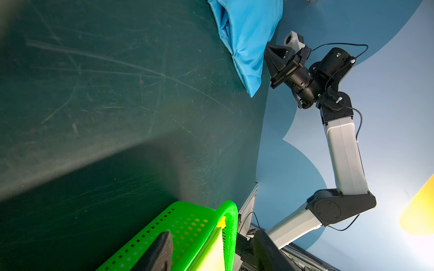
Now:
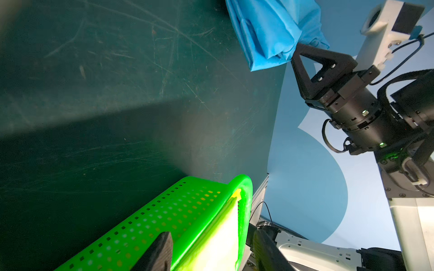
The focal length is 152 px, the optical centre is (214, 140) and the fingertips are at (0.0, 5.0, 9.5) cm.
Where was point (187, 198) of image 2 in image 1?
[175, 228]
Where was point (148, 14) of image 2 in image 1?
[135, 68]
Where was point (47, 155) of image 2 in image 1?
[41, 207]
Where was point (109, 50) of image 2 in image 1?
[100, 105]
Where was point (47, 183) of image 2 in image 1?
[41, 232]
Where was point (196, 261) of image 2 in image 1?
out of view
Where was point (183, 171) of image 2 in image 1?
[173, 196]
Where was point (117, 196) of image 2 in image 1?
[108, 231]
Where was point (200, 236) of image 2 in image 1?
[187, 269]
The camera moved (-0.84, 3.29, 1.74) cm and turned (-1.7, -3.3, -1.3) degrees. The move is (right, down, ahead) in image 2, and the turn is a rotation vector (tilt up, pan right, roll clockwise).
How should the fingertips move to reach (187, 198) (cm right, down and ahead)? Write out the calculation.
Match in image 1: (175, 228)
Lens distortion: small, but non-square pixels can throw off triangulation
Depth ≈ 18.8 cm
Right of the camera ≈ -3.4 cm
Down from the camera ≈ 6.8 cm
Offset = (right, down, depth) − fingertips = (-3.4, 6.8, 18.8) − (0.0, 5.0, 9.5) = (-3.4, 1.8, 9.3) cm
Is that point where the fingertips would close? no
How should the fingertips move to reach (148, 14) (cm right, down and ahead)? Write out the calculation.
Match in image 1: (135, 68)
Lens distortion: small
With the camera's turn undone = (135, 68) rotated by (1.7, 3.3, 1.3) degrees = (146, 63)
Disparity in y = 63 − 14 = 49 px
Pixels from centre = 63 − 140 = -77 px
Depth = (focal length × move down − pixels from centre × move ahead) / disparity = (152 × 3.29 − (-77) × 1.74) / 49 = (500.08 − (-133.98)) / 49 = 634.06 / 49 = 12.9 cm
Right of the camera ≈ -5.7 cm
Down from the camera ≈ -10.0 cm
Offset = (right, down, depth) − fingertips = (-5.7, -10.0, 12.9) − (0.0, 5.0, 9.5) = (-5.7, -15.0, 3.4) cm
Is that point where the fingertips would close? no
